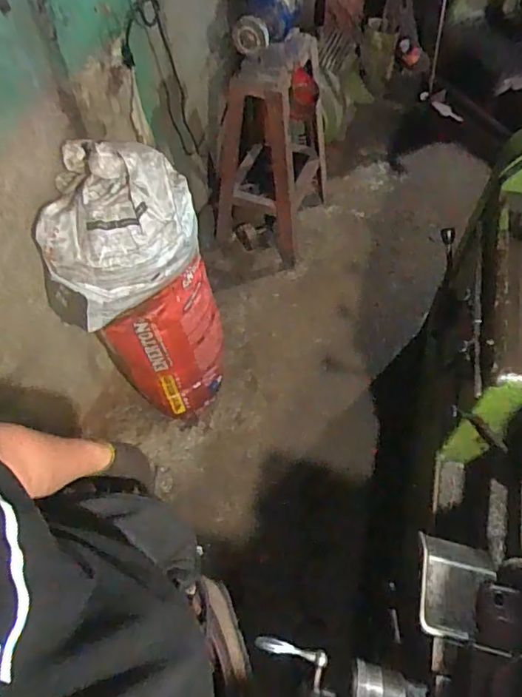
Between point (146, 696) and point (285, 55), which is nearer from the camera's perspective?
point (146, 696)

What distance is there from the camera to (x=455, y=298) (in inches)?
57.88

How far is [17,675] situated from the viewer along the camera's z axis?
280 mm

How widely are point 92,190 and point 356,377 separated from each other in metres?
1.06

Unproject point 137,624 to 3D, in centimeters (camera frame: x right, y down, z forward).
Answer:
(-9.8, 21.8, 42.0)

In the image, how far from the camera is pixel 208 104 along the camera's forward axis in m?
1.90

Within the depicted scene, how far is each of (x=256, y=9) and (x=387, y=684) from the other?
1625 millimetres

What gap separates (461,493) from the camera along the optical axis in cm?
122.1

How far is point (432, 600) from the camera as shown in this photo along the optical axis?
2.292 ft

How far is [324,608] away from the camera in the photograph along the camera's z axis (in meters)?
1.42

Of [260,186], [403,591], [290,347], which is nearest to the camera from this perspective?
[403,591]

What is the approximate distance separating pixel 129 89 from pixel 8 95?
38.8cm

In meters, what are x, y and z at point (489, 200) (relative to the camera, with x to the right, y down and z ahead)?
(0.530, -0.345, 1.231)

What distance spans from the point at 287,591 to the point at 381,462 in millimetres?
454

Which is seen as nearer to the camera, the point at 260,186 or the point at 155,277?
the point at 155,277

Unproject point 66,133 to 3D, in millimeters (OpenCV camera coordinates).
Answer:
(-458, -507, 1249)

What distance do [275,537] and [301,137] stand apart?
57.67 inches

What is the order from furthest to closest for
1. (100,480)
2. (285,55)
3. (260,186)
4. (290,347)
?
(260,186) → (290,347) → (285,55) → (100,480)

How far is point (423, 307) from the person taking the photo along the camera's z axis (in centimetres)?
197.4

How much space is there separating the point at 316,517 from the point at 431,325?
662mm

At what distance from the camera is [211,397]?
1.78 metres

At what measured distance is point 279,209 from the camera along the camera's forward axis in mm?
2172

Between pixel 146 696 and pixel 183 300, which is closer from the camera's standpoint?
pixel 146 696
